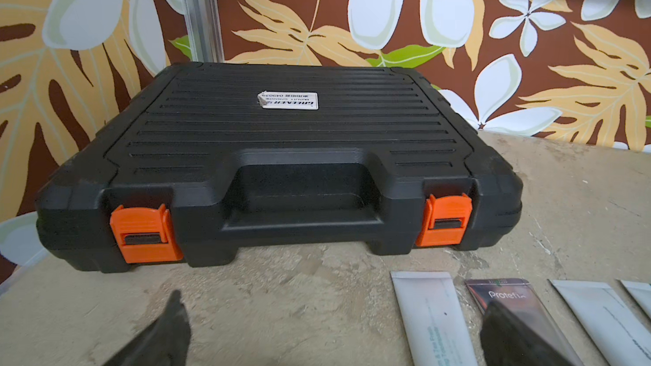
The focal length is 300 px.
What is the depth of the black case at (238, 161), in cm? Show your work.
Actual size ≈ 34.1 cm
Opposite edges: (54, 173), (488, 146)
Size in the image = √((488 − 54)² + (173 − 146)²) = 435 px
Depth = focal length × actual size ÷ size in the image = 300 × 34.1 ÷ 435 = 23.5 cm
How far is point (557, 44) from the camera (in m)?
0.430
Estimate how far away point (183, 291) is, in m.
0.228
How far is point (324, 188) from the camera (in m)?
0.248
